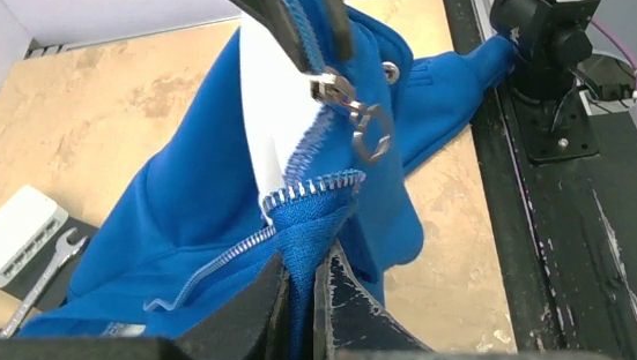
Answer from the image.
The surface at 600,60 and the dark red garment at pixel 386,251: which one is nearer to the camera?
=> The camera can't see the dark red garment from here.
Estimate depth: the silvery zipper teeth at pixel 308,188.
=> 0.124 m
